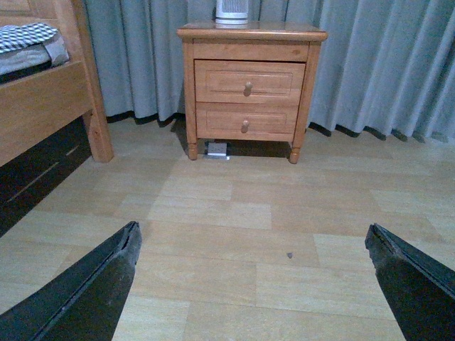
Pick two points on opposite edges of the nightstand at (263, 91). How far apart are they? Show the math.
Real size ≈ 43.9 cm
Endpoints: (185, 89), (311, 93)
Size in the image = √((311 - 185)² + (93 - 89)²) = 126 px
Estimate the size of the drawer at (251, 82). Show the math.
Real size ≈ 36.2 cm
Endpoints: (195, 80), (301, 84)
Size in the image = √((301 - 195)² + (84 - 80)²) = 106 px
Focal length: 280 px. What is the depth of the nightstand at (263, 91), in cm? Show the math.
Depth = focal length · real size / size in the image = 280 · 43.9 / 126 = 97.6 cm
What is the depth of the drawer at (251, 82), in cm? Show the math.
Depth = focal length · real size / size in the image = 280 · 36.2 / 106 = 95.6 cm
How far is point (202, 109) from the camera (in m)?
1.021
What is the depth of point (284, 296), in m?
0.652
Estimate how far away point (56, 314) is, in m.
0.061
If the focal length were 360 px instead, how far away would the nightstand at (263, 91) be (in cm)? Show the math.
Depth = focal length · real size / size in the image = 360 · 43.9 / 126 = 125.4 cm
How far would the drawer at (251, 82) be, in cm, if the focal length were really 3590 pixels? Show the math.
Depth = focal length · real size / size in the image = 3590 · 36.2 / 106 = 1226.0 cm
